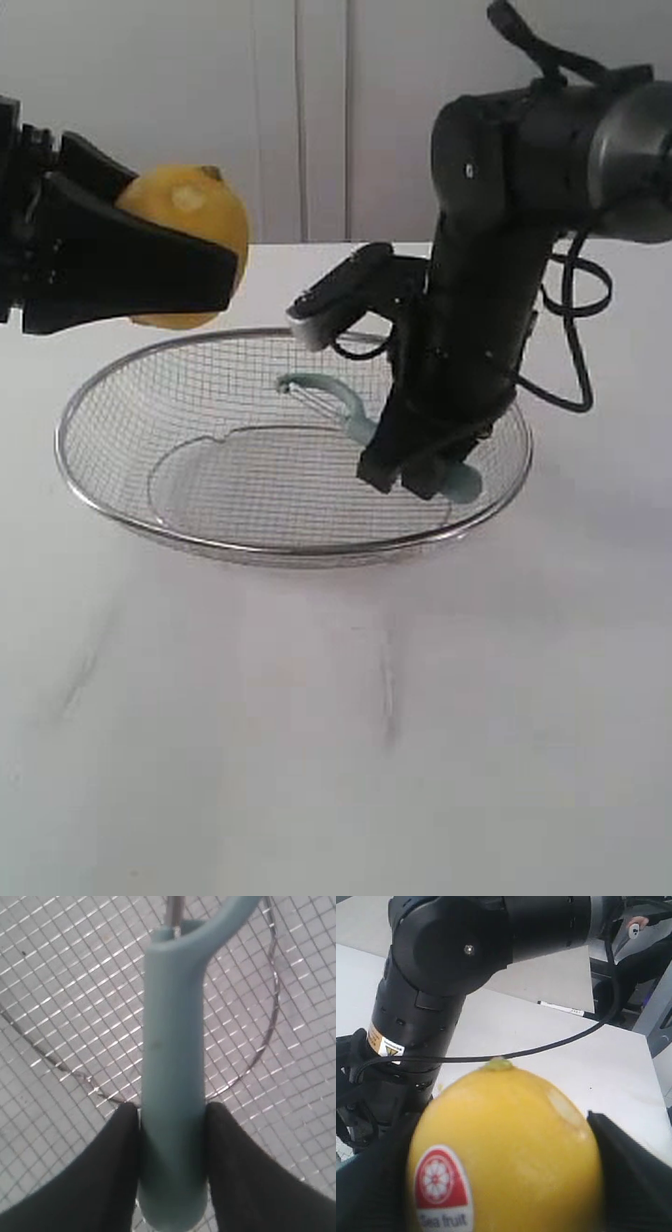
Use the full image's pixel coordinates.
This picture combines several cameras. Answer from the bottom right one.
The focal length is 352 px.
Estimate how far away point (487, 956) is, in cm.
21.4
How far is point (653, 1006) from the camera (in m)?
1.366
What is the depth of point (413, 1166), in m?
0.089
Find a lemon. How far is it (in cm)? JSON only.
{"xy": [507, 1153], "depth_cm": 8.0}
